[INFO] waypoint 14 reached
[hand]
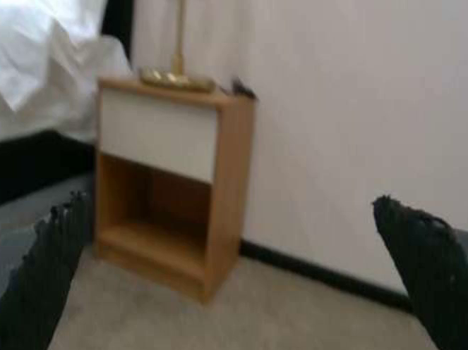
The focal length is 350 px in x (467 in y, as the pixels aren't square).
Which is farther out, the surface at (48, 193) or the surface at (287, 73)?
The surface at (287, 73).
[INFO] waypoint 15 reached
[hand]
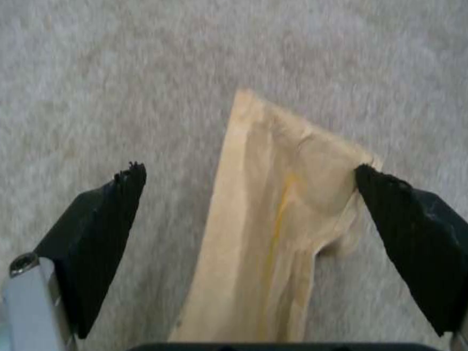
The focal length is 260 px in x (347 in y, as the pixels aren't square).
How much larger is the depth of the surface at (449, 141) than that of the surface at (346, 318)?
0.059 m.
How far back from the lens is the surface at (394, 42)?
0.258 m.
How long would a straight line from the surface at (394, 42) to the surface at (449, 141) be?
0.091 m.
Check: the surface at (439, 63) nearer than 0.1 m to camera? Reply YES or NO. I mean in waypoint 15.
NO.
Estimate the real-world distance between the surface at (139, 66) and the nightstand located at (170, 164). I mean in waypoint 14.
0.518 m.
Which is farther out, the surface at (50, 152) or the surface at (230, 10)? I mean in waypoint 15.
The surface at (230, 10).
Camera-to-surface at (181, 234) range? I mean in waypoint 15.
0.158 m.
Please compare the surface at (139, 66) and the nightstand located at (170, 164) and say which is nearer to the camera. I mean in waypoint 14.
The nightstand located at (170, 164).
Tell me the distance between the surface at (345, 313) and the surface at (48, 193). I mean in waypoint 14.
0.924 m.
